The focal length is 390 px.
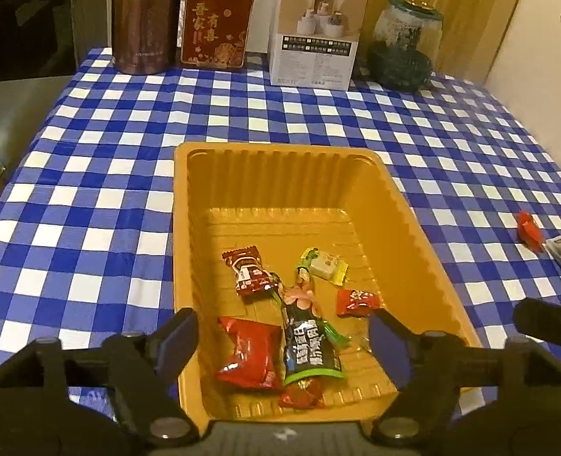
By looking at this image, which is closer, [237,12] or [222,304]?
[222,304]

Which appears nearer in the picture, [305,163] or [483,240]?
[305,163]

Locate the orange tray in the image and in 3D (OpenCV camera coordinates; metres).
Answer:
(421,245), at (0.123, 0.015, 0.325)

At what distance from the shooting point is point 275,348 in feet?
0.942

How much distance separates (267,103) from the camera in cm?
56.7

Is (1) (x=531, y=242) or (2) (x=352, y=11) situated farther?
(2) (x=352, y=11)

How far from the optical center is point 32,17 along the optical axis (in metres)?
0.600

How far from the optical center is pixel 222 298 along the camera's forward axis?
12.91 inches

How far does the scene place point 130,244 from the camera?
347mm

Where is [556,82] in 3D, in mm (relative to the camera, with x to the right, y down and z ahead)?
(536, -279, 582)

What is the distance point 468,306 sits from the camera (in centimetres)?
35.7

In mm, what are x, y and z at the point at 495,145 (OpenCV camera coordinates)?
(378, -144, 603)

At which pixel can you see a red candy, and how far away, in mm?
(529, 230), 418 mm

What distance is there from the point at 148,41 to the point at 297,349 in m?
0.510

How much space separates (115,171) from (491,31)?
0.804 metres

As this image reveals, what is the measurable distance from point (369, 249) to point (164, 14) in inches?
18.29

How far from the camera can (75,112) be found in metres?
0.476

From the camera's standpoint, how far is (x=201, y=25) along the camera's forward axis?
551 millimetres

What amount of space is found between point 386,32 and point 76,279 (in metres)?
0.610

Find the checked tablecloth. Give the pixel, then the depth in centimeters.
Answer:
(86, 223), 35.3 centimeters
